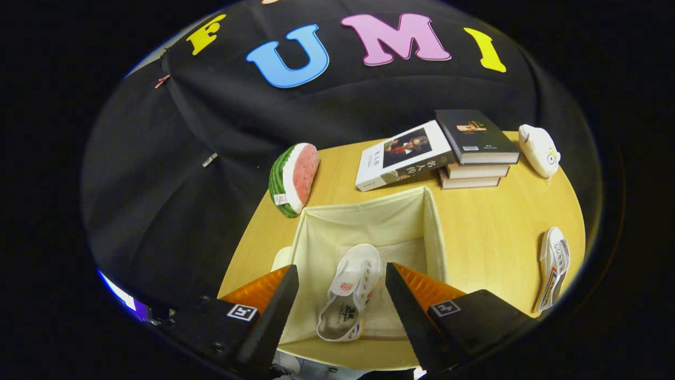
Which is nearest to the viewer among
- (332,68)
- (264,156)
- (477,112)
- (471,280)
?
(471,280)

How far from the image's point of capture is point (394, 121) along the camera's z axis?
64.7 centimetres

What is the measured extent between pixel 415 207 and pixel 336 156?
49.7 cm

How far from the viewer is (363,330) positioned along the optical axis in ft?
0.727

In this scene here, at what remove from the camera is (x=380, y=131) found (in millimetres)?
690

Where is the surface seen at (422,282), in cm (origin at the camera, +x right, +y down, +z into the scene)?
(5.9, 7.3, 9.8)

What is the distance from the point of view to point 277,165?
524mm

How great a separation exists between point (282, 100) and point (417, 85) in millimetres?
529

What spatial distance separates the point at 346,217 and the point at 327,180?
13.45 inches

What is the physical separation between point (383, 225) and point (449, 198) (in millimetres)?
226

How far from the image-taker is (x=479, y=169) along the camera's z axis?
1.041ft

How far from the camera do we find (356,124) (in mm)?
683

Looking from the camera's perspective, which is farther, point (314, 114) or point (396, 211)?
point (314, 114)

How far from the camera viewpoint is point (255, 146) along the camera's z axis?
0.773 m

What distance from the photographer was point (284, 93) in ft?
1.965

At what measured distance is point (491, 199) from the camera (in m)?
0.319

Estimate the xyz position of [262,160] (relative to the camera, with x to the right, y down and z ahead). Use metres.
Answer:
(-0.374, -0.169, 0.827)

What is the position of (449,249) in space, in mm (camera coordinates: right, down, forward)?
(228, 138, 295)

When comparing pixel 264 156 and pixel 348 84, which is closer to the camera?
pixel 348 84

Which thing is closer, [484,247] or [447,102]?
[484,247]

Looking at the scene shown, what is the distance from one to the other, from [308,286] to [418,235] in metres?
0.224

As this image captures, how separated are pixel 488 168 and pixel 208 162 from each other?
3.623 ft

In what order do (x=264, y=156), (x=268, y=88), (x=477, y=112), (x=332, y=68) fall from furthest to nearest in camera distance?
1. (x=264, y=156)
2. (x=268, y=88)
3. (x=332, y=68)
4. (x=477, y=112)
